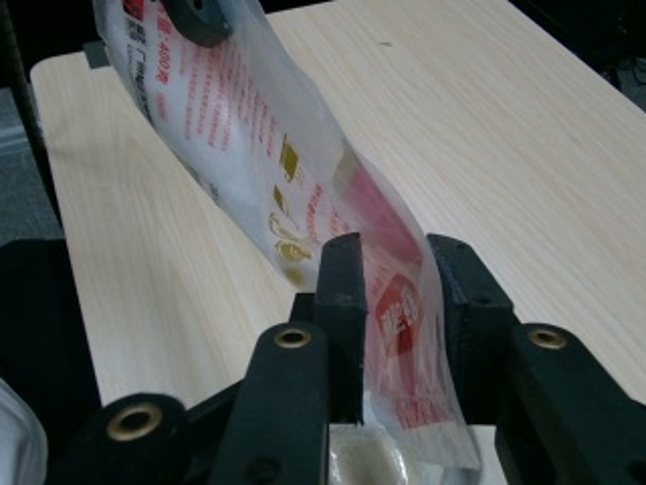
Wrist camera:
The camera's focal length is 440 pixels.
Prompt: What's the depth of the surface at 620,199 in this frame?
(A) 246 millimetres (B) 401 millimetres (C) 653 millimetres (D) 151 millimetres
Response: B

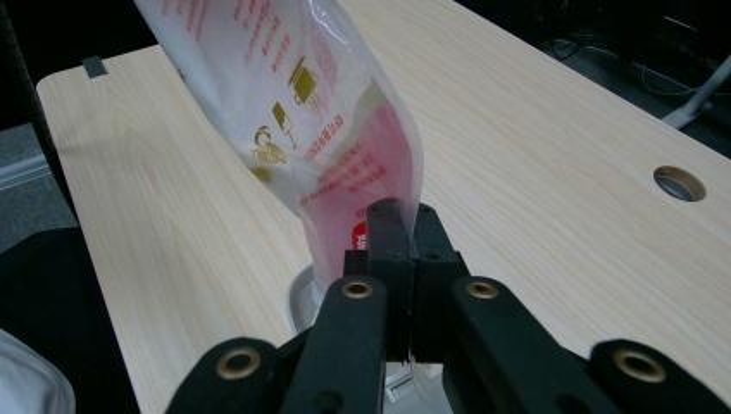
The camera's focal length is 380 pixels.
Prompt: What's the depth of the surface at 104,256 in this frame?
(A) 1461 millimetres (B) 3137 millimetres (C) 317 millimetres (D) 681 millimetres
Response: C

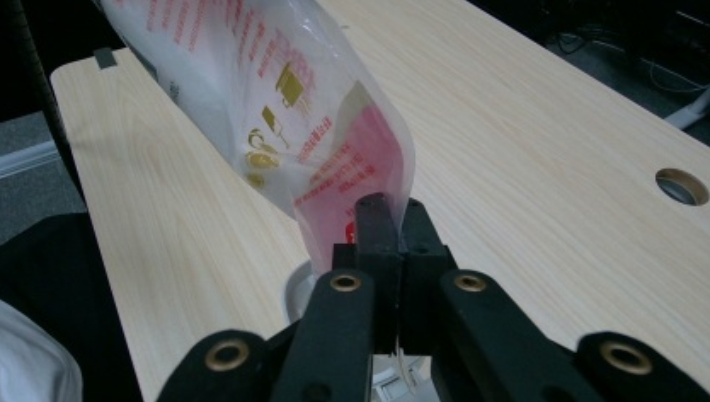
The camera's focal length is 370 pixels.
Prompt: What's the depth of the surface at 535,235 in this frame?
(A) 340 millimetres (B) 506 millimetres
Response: A

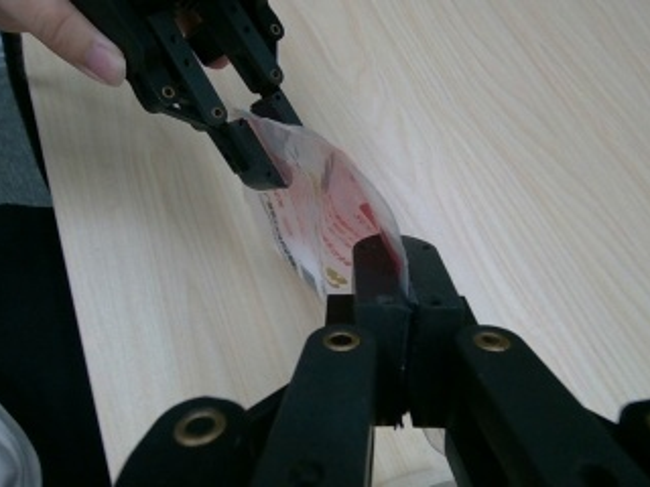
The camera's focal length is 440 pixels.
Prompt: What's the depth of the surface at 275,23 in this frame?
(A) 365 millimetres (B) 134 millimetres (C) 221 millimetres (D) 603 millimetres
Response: C

